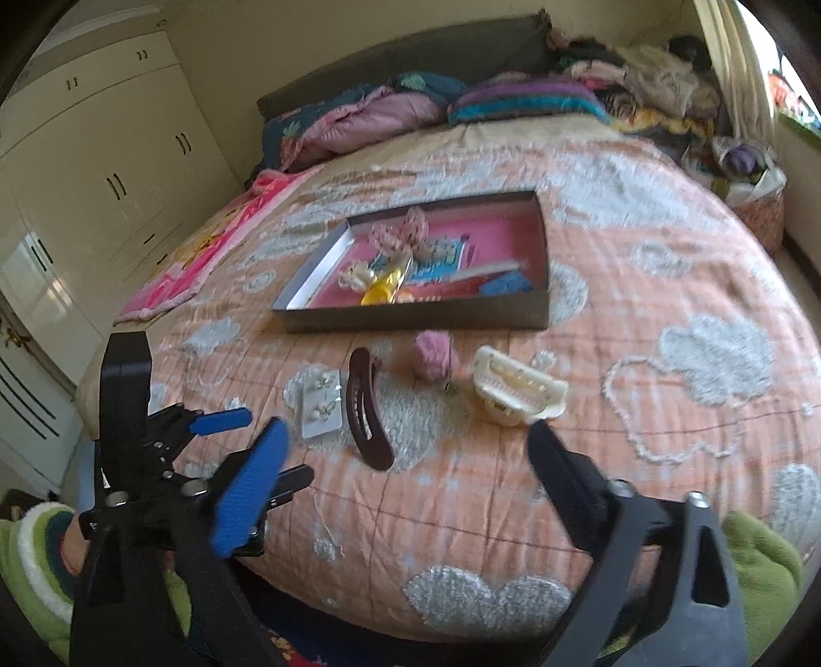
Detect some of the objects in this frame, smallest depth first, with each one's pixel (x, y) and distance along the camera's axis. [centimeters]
1. brown hair clip: [367, 431]; 23.0 cm
2. pink pom-pom: [435, 359]; 24.2 cm
3. white earring card: [321, 412]; 25.6 cm
4. blue packet: [514, 281]; 26.4 cm
5. pink blanket: [184, 273]; 73.7 cm

